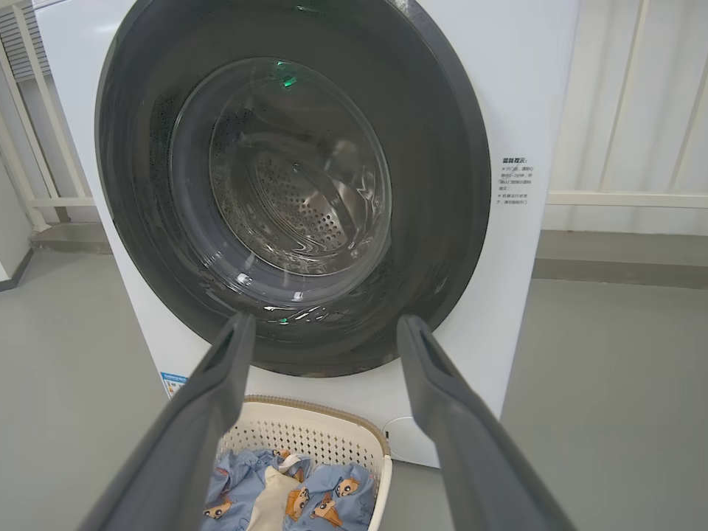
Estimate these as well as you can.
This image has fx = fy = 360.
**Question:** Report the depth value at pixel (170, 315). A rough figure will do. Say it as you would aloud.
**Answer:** Fifty-six centimetres

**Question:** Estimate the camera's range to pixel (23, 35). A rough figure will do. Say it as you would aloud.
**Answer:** One hundred sixteen centimetres

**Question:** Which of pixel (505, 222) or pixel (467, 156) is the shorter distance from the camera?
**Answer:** Pixel (467, 156)

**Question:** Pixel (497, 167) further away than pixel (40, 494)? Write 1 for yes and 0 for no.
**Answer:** 0

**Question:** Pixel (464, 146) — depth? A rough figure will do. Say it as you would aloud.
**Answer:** Thirty-two centimetres

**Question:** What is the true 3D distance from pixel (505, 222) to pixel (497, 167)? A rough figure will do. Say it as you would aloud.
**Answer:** Six centimetres

